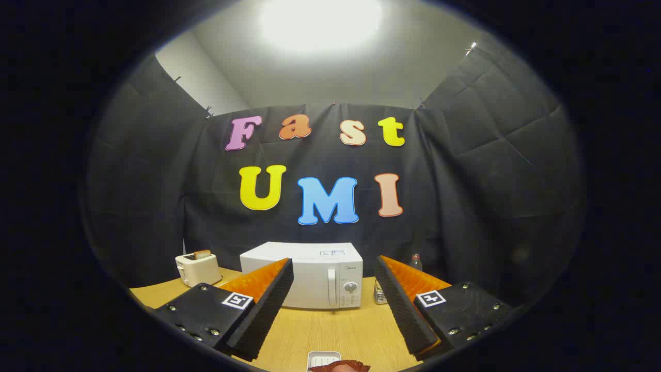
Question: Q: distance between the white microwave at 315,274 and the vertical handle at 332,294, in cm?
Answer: Estimated: 9.7 cm.

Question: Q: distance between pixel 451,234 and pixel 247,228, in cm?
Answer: Estimated: 112.8 cm.

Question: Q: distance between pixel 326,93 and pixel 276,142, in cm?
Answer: Estimated: 182.5 cm.

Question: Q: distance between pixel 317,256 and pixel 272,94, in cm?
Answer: Estimated: 286.8 cm.

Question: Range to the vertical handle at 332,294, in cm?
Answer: Depth: 42.9 cm.

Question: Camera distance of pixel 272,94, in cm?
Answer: It's about 219.5 cm away.

